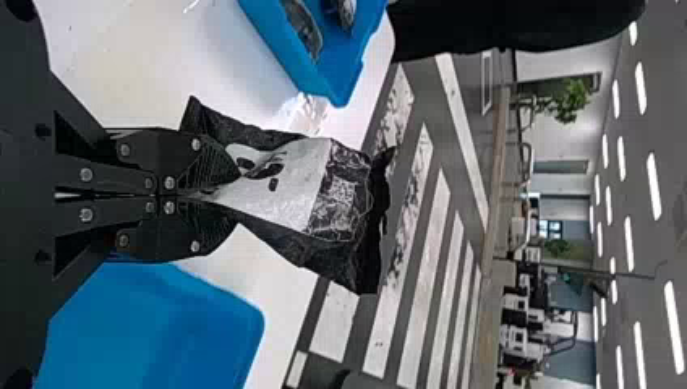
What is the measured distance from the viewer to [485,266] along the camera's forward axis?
658.7 centimetres

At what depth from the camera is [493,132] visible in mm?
7224

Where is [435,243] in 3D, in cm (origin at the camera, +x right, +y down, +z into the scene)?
(94.1, 56.0, 385.4)

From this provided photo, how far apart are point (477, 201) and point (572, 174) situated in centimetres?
388.0

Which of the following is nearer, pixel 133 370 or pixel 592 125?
pixel 133 370

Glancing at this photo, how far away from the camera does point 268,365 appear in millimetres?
506

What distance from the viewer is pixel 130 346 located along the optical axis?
1.099ft

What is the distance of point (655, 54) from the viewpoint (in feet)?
17.854

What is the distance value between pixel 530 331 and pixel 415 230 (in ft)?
25.026

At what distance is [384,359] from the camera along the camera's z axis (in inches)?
107.84

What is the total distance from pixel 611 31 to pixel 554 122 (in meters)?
7.844

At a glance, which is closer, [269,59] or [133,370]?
[133,370]

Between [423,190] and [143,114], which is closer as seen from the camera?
[143,114]

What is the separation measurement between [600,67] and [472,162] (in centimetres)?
434.7

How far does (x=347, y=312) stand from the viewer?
2225 millimetres

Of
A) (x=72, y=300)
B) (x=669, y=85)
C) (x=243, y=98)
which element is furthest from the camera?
(x=669, y=85)

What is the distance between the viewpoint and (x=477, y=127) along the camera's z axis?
5.764m

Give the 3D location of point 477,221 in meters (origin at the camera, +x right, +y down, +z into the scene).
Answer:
(2.170, 0.481, 5.953)

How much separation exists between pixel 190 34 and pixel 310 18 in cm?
17.3

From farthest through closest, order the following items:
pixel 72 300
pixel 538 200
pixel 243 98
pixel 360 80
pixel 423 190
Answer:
pixel 538 200, pixel 423 190, pixel 360 80, pixel 243 98, pixel 72 300

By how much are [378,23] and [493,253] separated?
6.954m

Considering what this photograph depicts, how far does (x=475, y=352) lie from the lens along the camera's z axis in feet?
19.807

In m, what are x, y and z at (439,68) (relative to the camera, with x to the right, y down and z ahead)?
(1.007, -1.376, 3.891)
